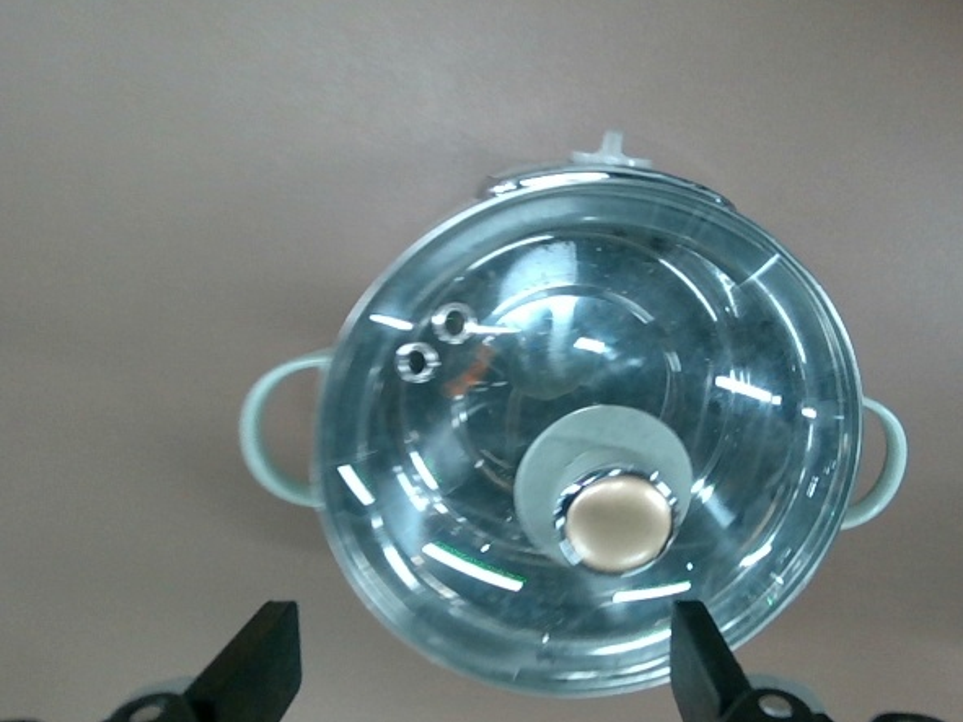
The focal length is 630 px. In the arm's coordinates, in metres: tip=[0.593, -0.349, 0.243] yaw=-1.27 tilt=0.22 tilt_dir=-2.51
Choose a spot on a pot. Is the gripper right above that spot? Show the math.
Pot: pixel (593, 435)
Where the gripper would land: (481, 363)
Error right in the image ≈ 0.043 m
Error up in the image ≈ 0.016 m, after correcting for the viewing angle (in raw pixels, the point is below the landing spot)
Image right, in the arm's axes = (cos(yaw), sin(yaw)) = (cos(-1.27), sin(-1.27)) = (0.296, -0.955)
Image up, in the arm's axes = (-sin(yaw), cos(yaw)) = (0.955, 0.296)
Move = error right * image right + error up * image up = 0.043 * (0.296, -0.955) + 0.016 * (0.955, 0.296) = (0.028, -0.036) m
Target = tip + move = (0.593, -0.349) + (0.028, -0.036) = (0.621, -0.385) m
Length of the move = sqrt(0.028^2 + (-0.036)^2) = 0.046 m
Lined up (within 0.02 m)? 0.046 >= 0.02, so no
